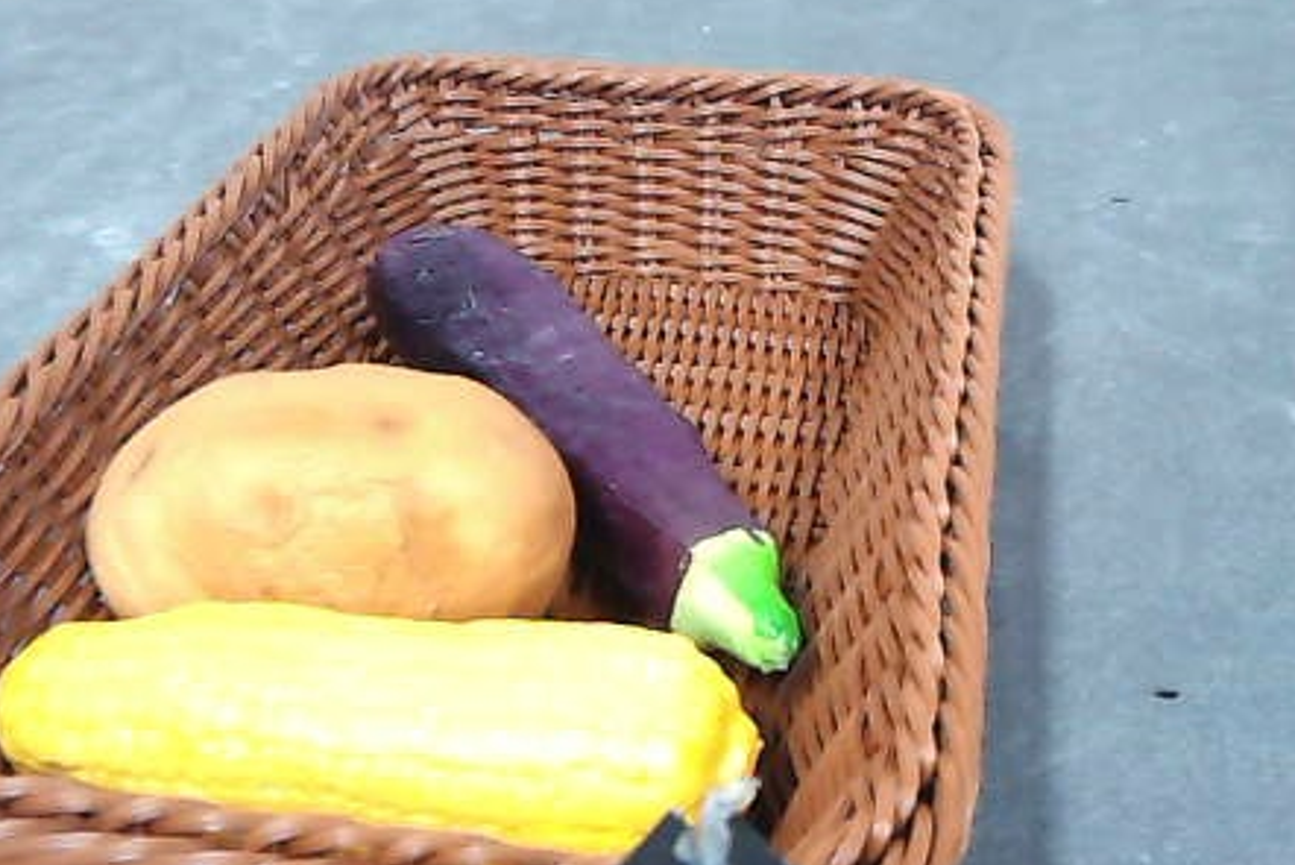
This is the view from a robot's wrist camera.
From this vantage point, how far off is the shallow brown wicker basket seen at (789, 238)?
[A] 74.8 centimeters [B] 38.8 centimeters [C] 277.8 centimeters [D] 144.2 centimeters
[B]
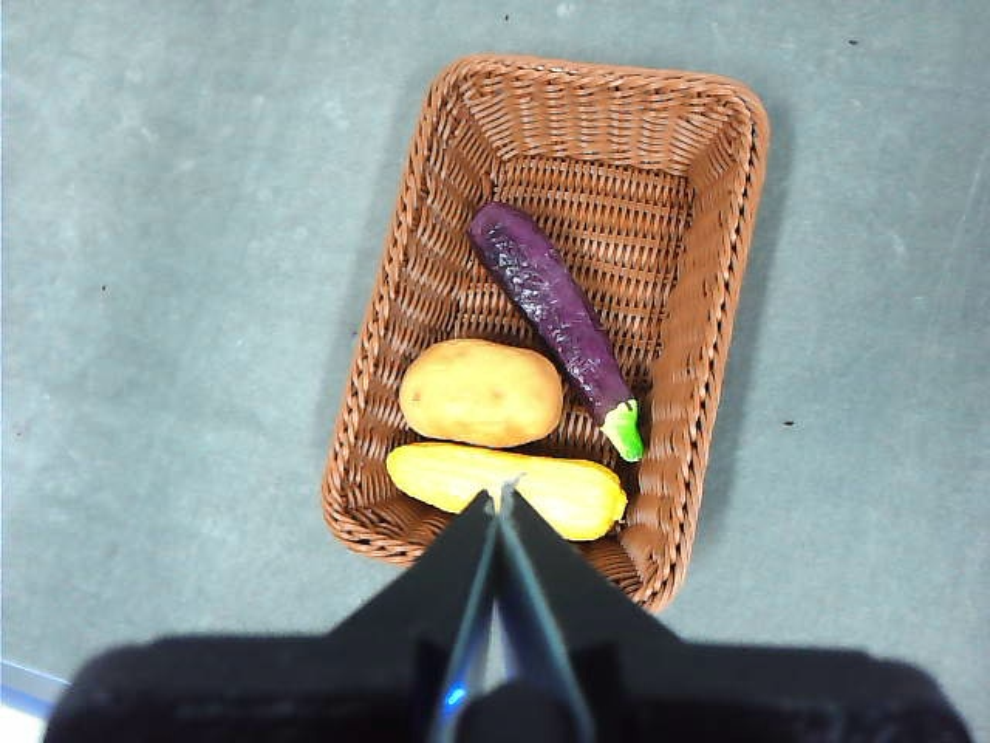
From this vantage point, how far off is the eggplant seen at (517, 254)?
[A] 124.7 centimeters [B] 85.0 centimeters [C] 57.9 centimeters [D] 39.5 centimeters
[D]
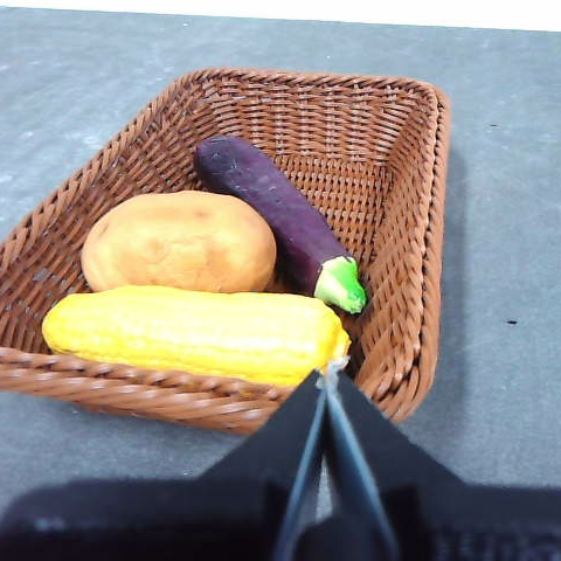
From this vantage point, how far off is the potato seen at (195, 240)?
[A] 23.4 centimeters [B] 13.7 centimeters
[A]
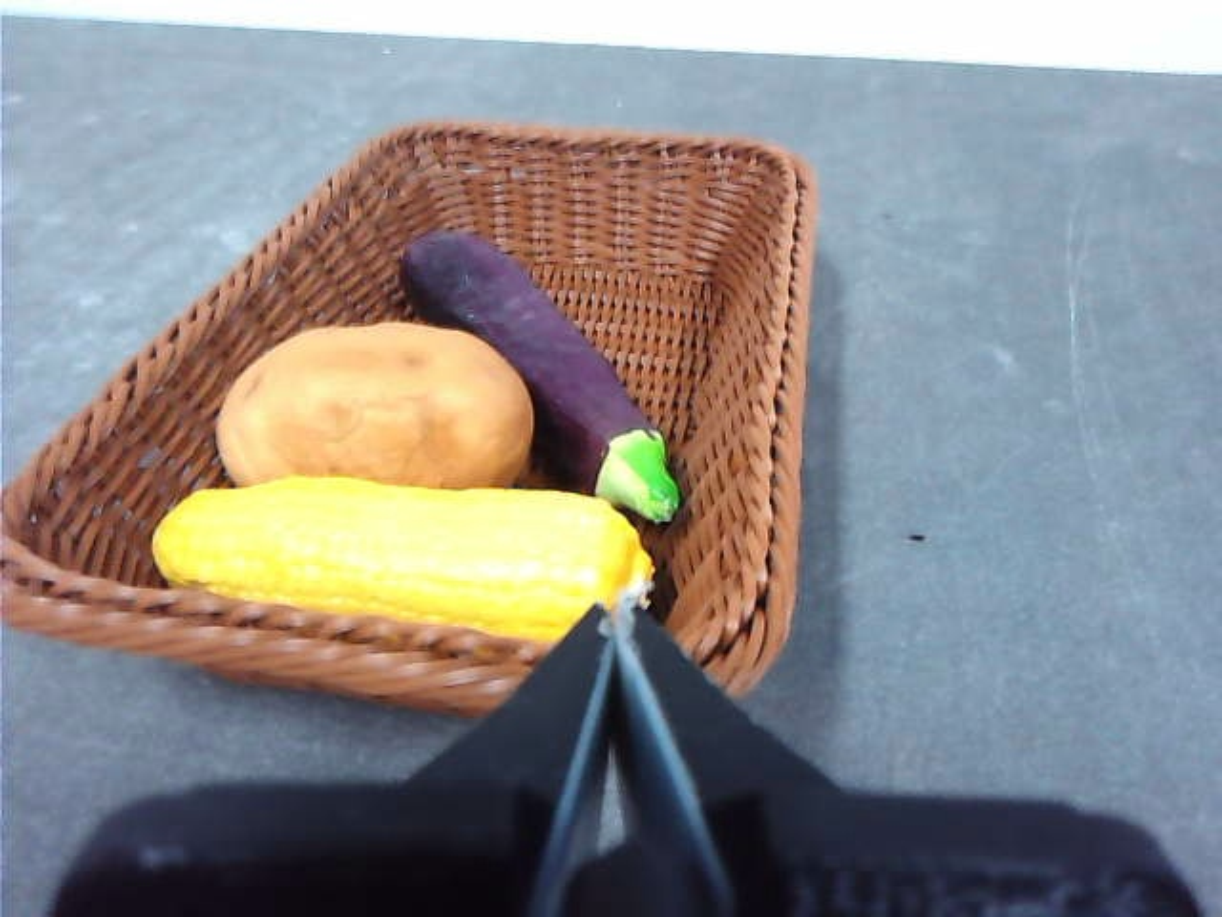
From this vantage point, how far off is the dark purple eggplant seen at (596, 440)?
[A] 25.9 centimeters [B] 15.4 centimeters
[A]
